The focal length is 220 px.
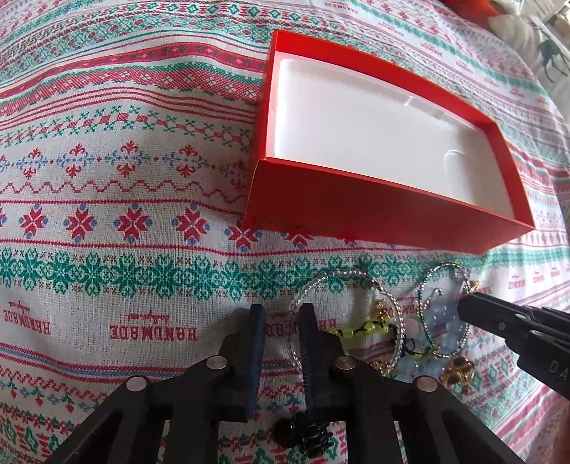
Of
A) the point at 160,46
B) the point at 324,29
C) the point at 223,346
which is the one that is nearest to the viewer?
the point at 223,346

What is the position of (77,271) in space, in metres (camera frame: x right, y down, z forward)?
(-0.097, 0.014, 0.093)

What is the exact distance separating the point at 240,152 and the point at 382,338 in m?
0.130

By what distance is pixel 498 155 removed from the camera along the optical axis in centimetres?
14.4

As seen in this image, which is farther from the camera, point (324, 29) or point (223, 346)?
point (324, 29)

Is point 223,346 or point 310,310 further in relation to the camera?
point 310,310

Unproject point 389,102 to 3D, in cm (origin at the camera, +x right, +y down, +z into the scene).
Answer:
(6.4, -8.4, 13.5)

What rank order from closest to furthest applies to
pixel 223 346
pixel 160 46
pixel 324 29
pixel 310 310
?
pixel 223 346
pixel 310 310
pixel 160 46
pixel 324 29

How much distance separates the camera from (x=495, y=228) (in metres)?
0.117

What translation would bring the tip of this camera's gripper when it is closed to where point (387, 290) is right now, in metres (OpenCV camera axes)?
(0.058, -0.007, 0.007)

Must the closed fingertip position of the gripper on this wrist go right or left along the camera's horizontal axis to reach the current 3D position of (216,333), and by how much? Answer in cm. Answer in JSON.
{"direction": "left", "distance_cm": 3.0}

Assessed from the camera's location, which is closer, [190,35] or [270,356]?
[270,356]

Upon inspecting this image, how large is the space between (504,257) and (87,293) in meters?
0.301

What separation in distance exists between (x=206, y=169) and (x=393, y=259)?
0.115 meters

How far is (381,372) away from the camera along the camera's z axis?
123 mm

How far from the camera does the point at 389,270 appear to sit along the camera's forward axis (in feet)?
0.460

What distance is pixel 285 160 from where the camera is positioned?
81 mm

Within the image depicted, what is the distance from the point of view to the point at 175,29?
0.134 m

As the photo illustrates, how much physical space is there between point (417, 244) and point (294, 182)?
0.321ft

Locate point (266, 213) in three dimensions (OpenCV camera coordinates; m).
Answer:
(-0.008, -0.011, 0.114)

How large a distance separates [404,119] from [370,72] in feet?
0.119

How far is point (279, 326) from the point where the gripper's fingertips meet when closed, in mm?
11

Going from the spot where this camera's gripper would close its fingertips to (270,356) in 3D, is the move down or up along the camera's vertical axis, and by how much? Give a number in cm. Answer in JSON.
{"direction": "down", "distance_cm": 2.1}

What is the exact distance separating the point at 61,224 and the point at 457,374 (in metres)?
0.255

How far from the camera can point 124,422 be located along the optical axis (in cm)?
4.6

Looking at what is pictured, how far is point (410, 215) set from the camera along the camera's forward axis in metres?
0.108

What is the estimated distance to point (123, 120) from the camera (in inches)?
4.36
